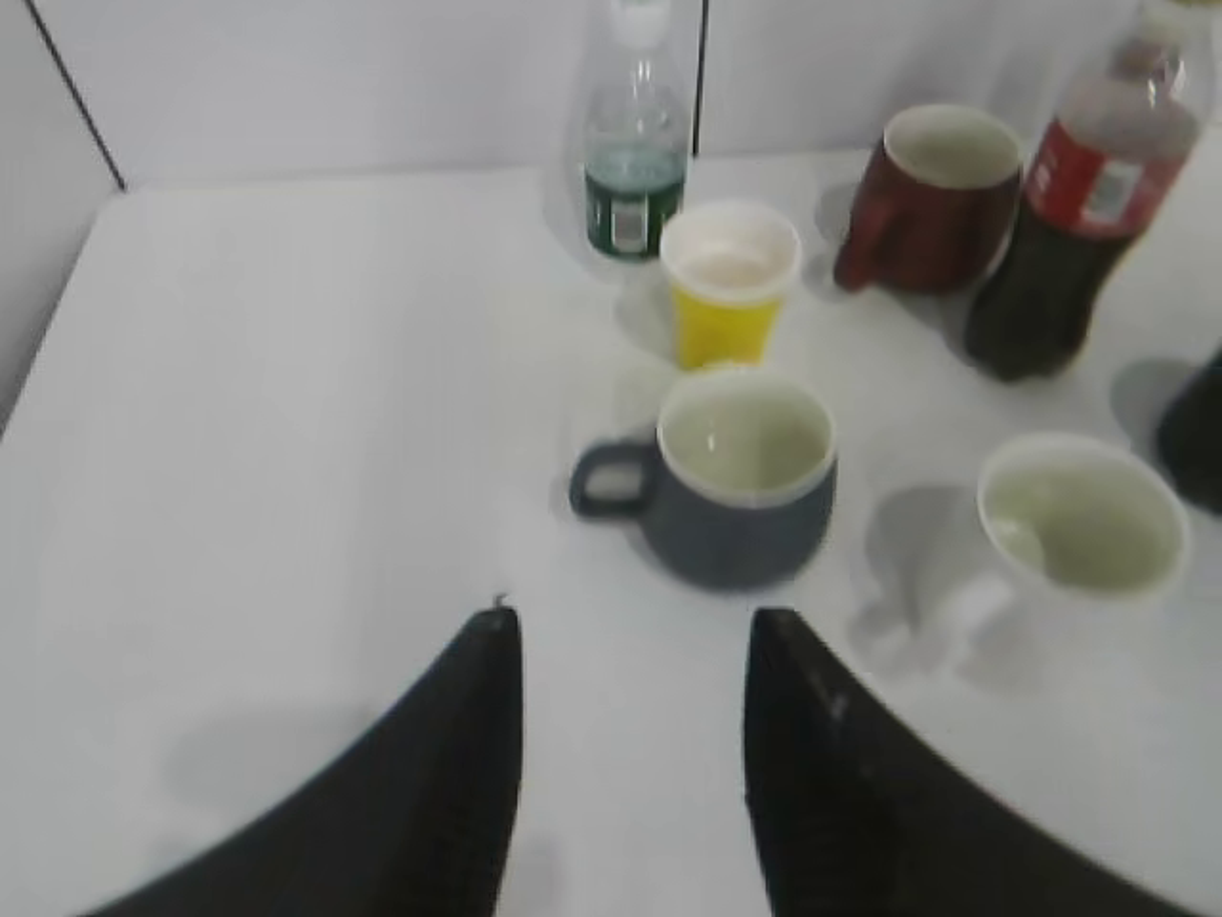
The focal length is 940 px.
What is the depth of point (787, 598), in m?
0.442
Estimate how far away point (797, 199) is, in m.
0.631
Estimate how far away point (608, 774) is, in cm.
39.1
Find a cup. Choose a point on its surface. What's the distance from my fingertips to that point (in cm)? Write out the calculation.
Where the fingertips would meet: at (632, 704), depth ≈ 12.0 cm
Cup: at (732, 505), depth ≈ 38.3 cm
Ahead = object depth − fingertip depth = 38.3 − 12.0 = 26.3 cm
Right of the fingertips ≈ 4.7 cm
Down from the fingertips ≈ -0.3 cm
Distance = √(ahead² + right² + down²) = √(26.3² + 4.7² + (-0.3)²) = 26.7 cm
